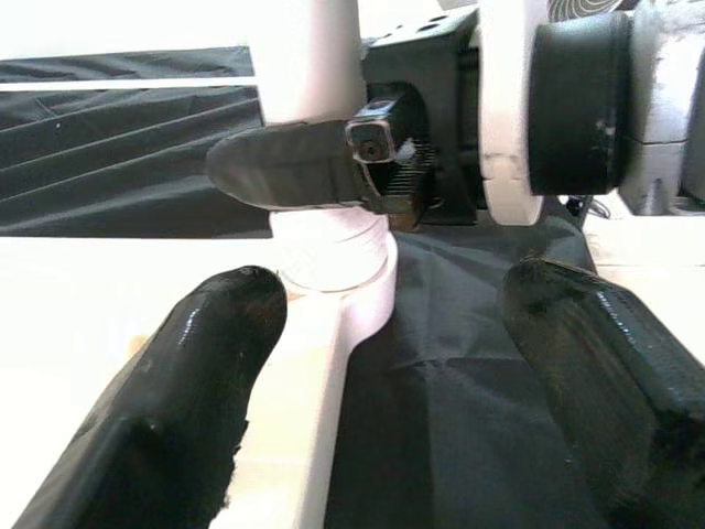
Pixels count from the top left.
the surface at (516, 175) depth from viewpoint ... 3.9 inches
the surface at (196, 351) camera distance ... 2.6 inches
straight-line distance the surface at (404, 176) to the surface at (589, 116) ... 1.6 inches
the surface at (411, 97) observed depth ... 3.9 inches
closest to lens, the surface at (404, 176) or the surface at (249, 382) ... the surface at (249, 382)
